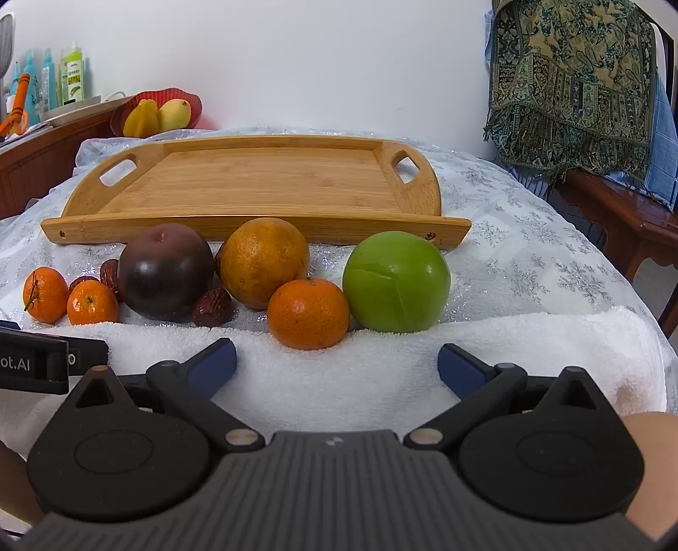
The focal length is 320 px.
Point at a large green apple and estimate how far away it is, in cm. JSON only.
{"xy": [396, 278], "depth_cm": 14.7}
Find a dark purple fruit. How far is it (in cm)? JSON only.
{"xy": [165, 266], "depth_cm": 15.8}
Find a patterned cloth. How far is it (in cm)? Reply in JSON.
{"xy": [575, 88], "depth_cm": 51.3}
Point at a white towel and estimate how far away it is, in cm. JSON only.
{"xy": [375, 379], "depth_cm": 13.7}
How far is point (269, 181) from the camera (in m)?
0.311
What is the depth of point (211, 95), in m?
0.674
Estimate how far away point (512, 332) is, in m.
0.146
